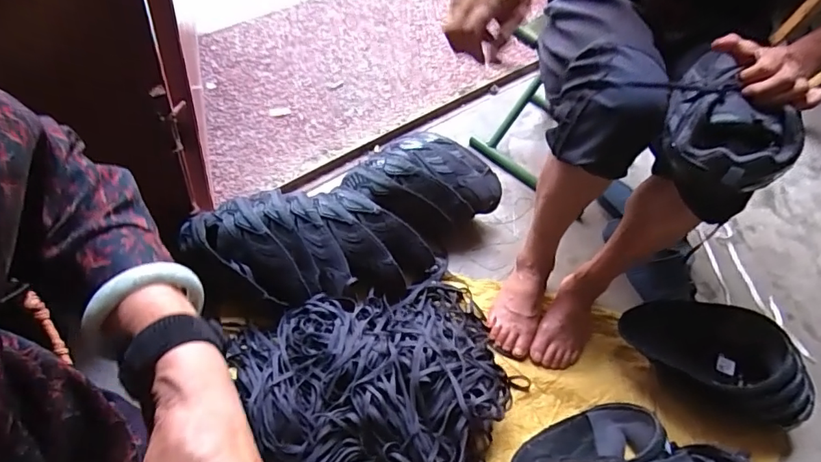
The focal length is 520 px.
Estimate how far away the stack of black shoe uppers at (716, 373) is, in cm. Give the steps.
Edge pixels: (619, 317), (814, 406)
Physical span ≈ 36.4 cm
Span in the image = √((814 - 619)² + (406 - 317)²) = 214 px
Depth = focal length × physical span / span in the image = 520 × 36.4 / 214 = 88.4 cm
